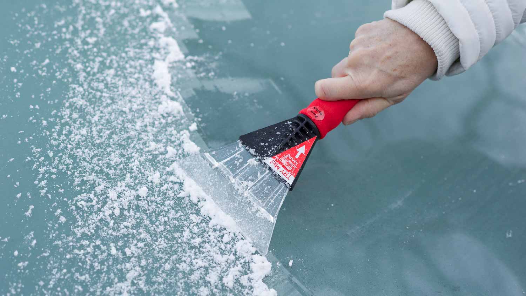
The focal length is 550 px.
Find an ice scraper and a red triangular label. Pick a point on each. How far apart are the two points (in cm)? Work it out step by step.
Ice scraper: pixel (263, 168), depth ≈ 45.8 cm
Red triangular label: pixel (290, 160), depth ≈ 45.5 cm
Offset in the image plane ≈ 2.4 cm
Depth offset = 45.8 - 45.5 = 0.3 cm
Straight-line distance = √(offset in the image plane² + depth offset²) = √(2.4² + 0.3²) = 2.4 cm
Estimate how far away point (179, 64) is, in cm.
53.3
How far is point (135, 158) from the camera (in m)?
0.46
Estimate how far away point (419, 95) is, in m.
0.55
